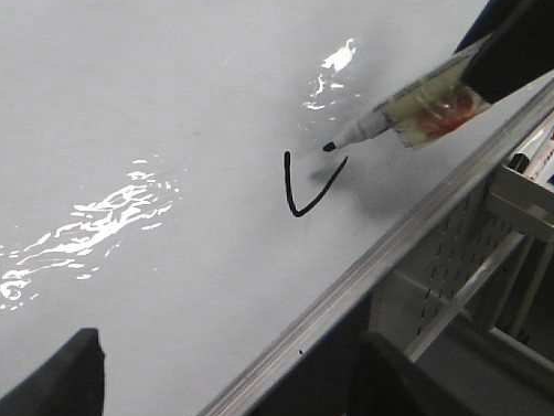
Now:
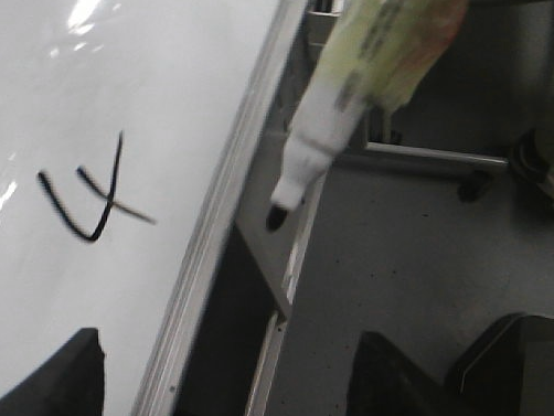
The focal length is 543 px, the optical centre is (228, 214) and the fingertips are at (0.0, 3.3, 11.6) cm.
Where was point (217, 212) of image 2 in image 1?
[387, 251]
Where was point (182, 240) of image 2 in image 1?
[353, 255]
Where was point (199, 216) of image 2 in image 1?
[372, 246]
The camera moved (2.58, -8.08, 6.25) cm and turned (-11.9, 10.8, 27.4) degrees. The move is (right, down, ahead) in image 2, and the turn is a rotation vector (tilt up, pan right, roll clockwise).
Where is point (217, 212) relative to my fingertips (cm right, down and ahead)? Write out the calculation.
Same point in image 1: (387, 251)
Lens distortion: small
Without the rotation = (387, 251) rotated by (11.9, -10.8, -27.4) degrees = (259, 90)
Disparity in y = 90 − 212 = -122 px
Pixels from centre = 90 − 214 = -124 px
Depth = (focal length × move down − pixels from centre × move ahead) ÷ disparity = (543 × (-8.08) − (-124) × 6.25) ÷ (-122) = (-4387.44 − (-775)) ÷ (-122) = -3612.44 ÷ (-122) = 29.6 cm
Right of the camera = (x − centre x) × depth ÷ focal length = (217 − 228) × 29.6 ÷ 543 = -0.6 cm
Down from the camera = (y − centre y) × depth ÷ focal length = (212 − 214) × 29.6 ÷ 543 = -0.1 cm
Offset = (right, down, depth) − fingertips = (-0.6, -0.1, 29.6) − (0.0, 3.3, 11.6) = (-0.6, -3.4, 18.0) cm
If I closed now, would that point be between the fingertips? no
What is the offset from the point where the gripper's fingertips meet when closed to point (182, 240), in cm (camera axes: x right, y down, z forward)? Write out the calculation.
Same point in image 1: (353, 255)
Lens distortion: small
Without the rotation = (353, 255) rotated by (11.9, -10.8, -27.4) degrees = (231, 108)
Disparity in y = 108 − 240 = -132 px
Pixels from centre = 108 − 214 = -106 px
Depth = (focal length × move down − pixels from centre × move ahead) ÷ disparity = (543 × (-8.08) − (-106) × 6.25) ÷ (-132) = (-4387.44 − (-662.5)) ÷ (-132) = -3724.94 ÷ (-132) = 28.2 cm
Right of the camera = (x − centre x) × depth ÷ focal length = (182 − 228) × 28.2 ÷ 543 = -2.4 cm
Down from the camera = (y − centre y) × depth ÷ focal length = (240 − 214) × 28.2 ÷ 543 = 1.4 cm
Offset = (right, down, depth) − fingertips = (-2.4, 1.4, 28.2) − (0.0, 3.3, 11.6) = (-2.4, -1.9, 16.6) cm
If I closed now, would that point be between the fingertips? no
